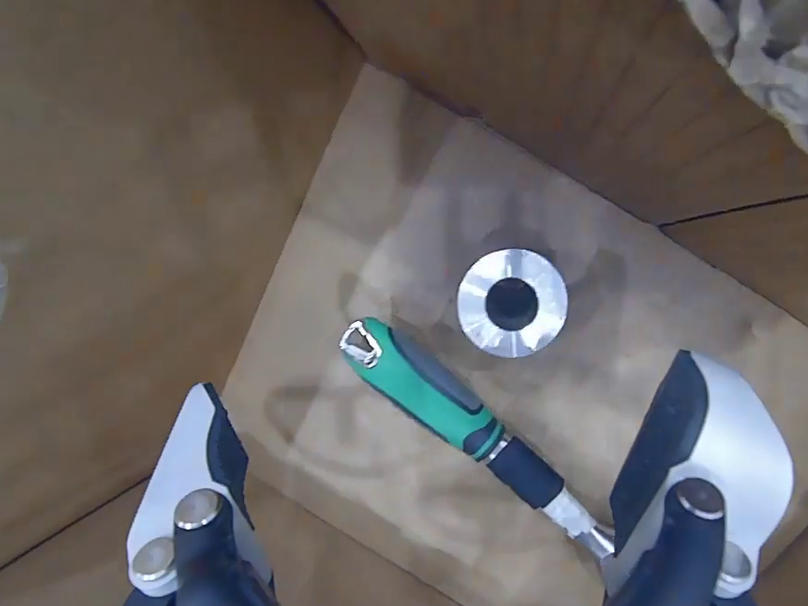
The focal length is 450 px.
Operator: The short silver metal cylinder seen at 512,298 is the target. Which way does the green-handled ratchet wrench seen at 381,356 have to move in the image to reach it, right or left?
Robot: Right.
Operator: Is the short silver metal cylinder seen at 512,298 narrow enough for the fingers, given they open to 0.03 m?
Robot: No.
